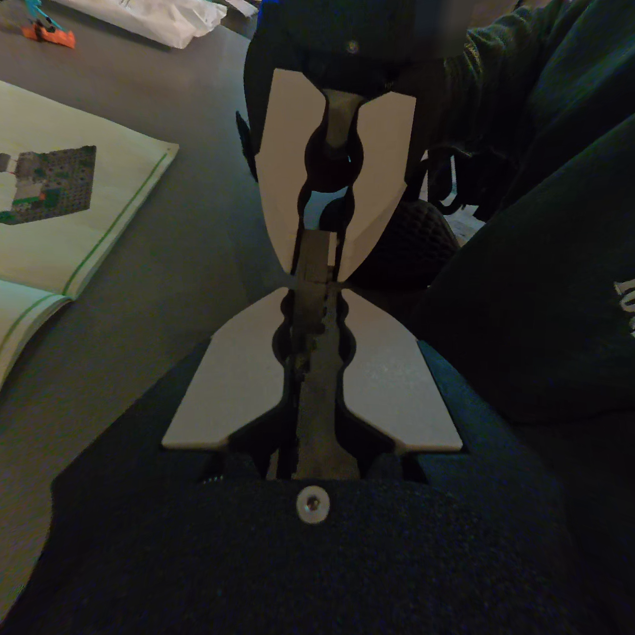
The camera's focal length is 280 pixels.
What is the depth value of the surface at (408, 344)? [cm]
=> Around 9.3 centimetres.
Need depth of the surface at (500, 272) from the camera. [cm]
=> 20.8 centimetres from the camera.
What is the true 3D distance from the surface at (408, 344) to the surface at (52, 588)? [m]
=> I get 0.092 metres.
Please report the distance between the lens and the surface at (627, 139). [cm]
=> Maybe 16.6 centimetres.
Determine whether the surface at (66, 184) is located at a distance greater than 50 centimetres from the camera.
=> No.
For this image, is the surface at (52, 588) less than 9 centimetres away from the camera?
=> Yes.
